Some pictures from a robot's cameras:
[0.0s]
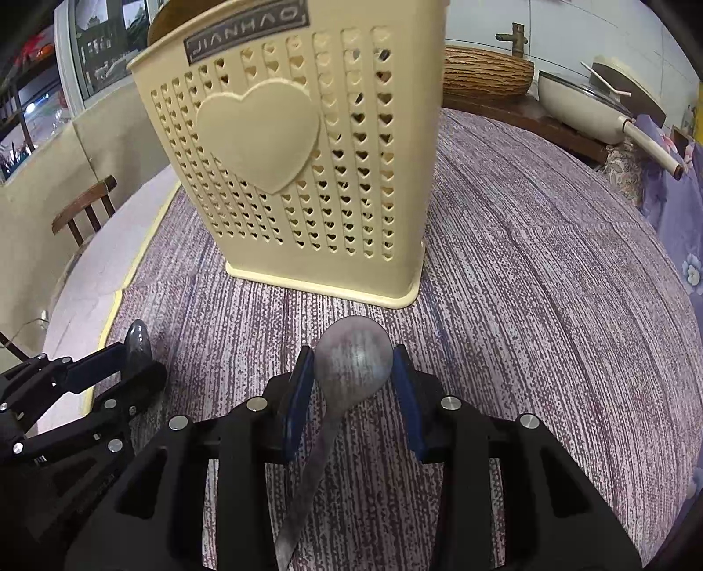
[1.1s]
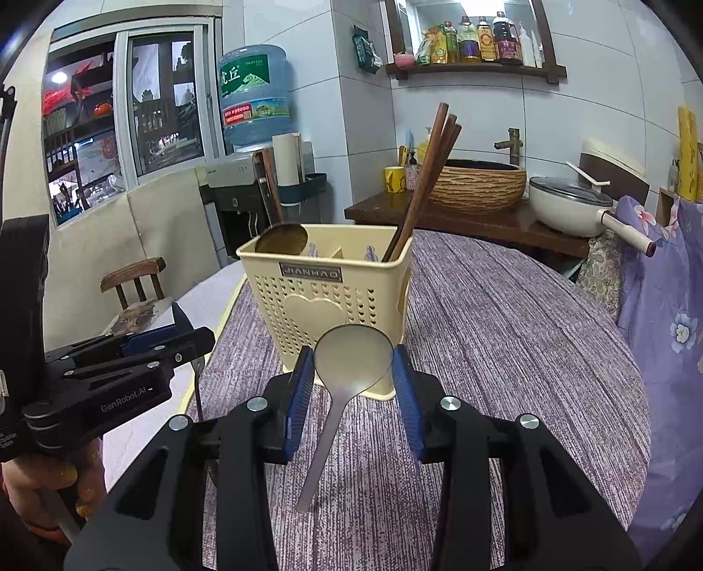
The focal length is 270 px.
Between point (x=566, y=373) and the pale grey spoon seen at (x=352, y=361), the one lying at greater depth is point (x=566, y=373).
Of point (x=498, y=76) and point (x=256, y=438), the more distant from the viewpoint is point (x=498, y=76).
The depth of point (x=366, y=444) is 8in.
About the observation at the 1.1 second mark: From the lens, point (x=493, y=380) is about 10in away.
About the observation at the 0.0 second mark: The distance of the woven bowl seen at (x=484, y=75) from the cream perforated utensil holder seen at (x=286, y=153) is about 26in.
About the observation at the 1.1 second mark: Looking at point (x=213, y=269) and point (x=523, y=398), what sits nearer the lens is point (x=523, y=398).
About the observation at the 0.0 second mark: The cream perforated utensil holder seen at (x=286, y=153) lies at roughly 4in from the camera.
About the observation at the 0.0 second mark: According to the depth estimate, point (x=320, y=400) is 5in from the camera.
